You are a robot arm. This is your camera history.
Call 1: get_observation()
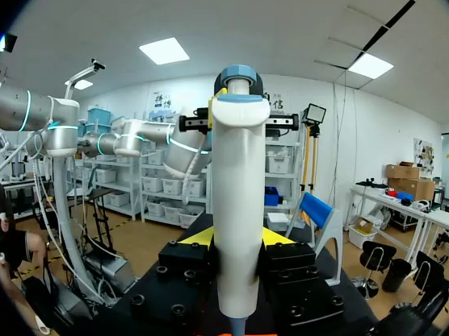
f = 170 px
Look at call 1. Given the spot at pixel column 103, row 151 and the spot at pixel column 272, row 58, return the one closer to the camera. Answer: the spot at pixel column 103, row 151
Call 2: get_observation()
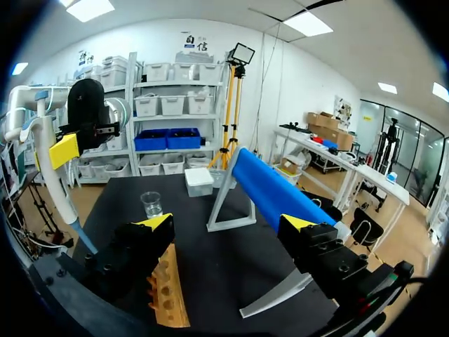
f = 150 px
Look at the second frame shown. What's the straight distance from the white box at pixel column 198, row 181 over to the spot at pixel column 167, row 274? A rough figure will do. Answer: approx. 0.4 meters
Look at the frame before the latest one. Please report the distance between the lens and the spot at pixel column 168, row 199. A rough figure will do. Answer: approx. 2.8 meters
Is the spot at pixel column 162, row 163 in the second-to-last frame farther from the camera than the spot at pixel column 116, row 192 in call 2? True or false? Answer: true
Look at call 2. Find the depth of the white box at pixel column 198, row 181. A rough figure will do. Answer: approx. 0.6 meters
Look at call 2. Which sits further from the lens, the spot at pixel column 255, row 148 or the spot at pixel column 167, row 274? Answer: the spot at pixel column 255, row 148
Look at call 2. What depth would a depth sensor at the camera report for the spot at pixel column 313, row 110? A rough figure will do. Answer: approx. 2.9 meters
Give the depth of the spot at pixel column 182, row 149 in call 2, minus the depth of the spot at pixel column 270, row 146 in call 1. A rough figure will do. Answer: -0.7 meters
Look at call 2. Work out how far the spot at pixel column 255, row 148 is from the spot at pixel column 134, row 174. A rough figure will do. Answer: approx. 2.1 meters
